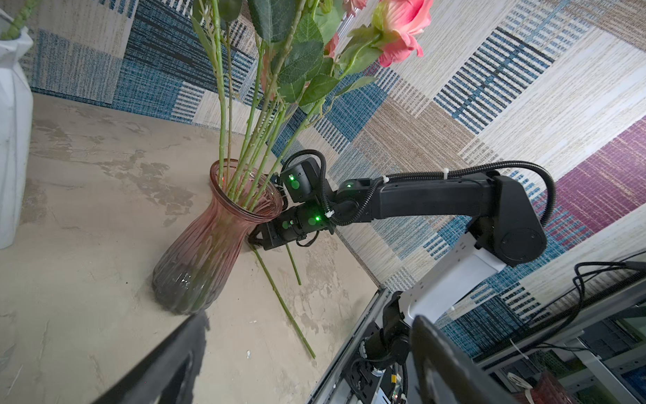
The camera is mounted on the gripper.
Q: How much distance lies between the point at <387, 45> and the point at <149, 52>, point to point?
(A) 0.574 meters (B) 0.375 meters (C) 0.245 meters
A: A
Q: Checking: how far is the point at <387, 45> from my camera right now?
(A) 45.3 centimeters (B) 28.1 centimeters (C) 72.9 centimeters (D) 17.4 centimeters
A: B
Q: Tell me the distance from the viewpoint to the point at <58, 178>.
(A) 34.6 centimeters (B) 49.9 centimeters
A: A
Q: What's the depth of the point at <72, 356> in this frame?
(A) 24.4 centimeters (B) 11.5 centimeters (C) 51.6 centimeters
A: A
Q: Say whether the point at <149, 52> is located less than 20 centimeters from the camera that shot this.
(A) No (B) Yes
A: A
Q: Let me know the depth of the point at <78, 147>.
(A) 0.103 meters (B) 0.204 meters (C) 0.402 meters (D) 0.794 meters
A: C
